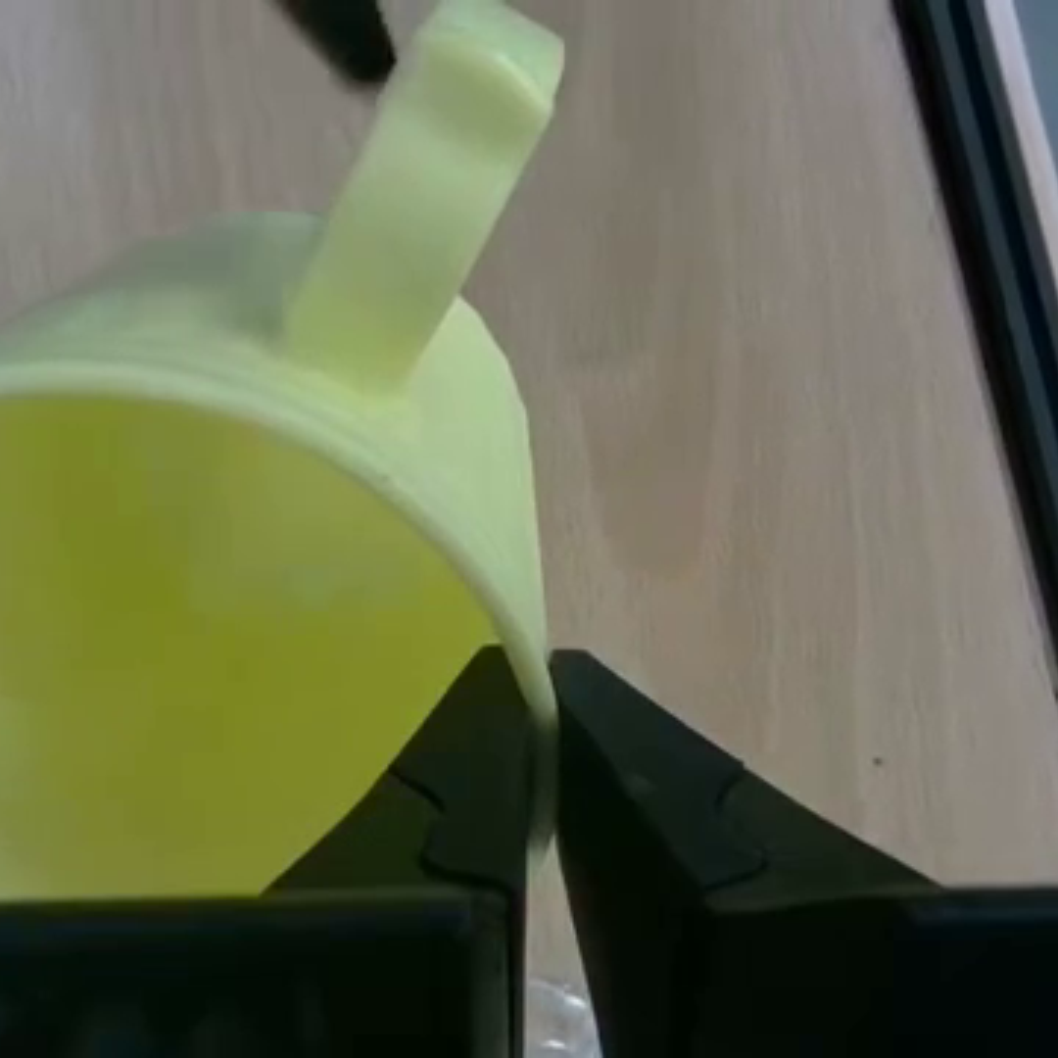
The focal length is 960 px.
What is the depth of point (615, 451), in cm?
19.2
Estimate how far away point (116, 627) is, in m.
0.139
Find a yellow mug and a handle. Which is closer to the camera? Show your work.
Yellow mug: pixel (113, 583), depth ~ 13.8 cm
Handle: pixel (465, 104), depth ~ 8.0 cm
Compare the depths: 8.0 < 13.8
Answer: handle
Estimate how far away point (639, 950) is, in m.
0.074
